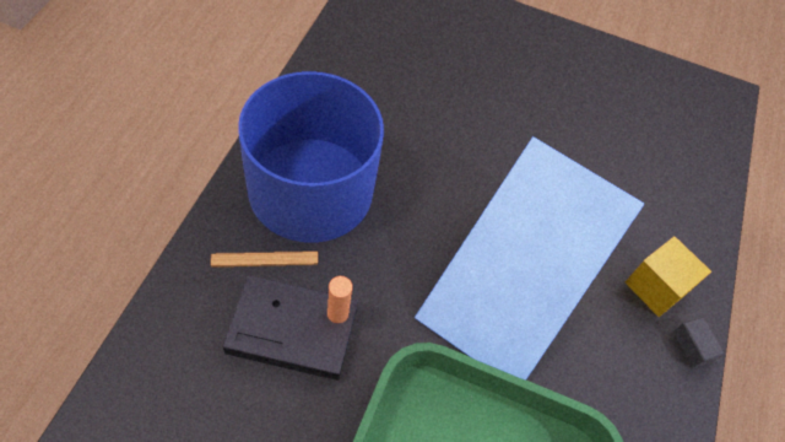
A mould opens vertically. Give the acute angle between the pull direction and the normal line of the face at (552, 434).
0°
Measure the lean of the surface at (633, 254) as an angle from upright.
90°
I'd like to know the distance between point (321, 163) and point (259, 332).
215 millimeters
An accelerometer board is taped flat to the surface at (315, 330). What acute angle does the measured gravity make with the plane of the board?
90°
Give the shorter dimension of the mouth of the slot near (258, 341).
9 millimeters
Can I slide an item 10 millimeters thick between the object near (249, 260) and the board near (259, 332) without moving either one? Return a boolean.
true
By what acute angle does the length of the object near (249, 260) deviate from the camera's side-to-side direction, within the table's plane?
5°
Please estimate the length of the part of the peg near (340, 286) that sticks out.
59 millimeters
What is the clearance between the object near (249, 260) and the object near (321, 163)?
13 millimeters
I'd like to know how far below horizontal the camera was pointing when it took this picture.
58°
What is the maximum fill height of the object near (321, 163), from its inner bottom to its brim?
106 millimeters
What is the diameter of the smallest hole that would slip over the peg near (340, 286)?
20 millimeters
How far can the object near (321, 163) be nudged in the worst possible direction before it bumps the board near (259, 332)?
58 millimeters
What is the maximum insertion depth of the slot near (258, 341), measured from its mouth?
4 millimeters
